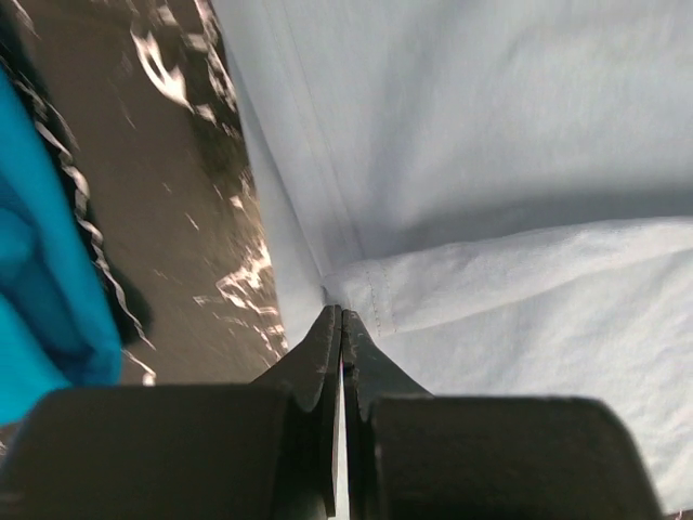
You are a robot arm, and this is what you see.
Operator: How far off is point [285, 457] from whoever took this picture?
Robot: about 1.5 in
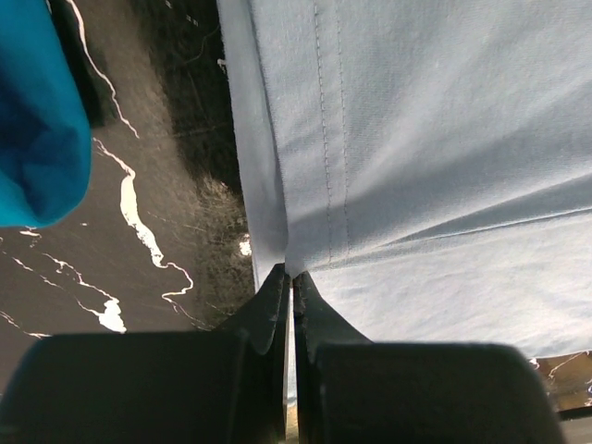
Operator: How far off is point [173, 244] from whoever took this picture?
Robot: about 5.9 in
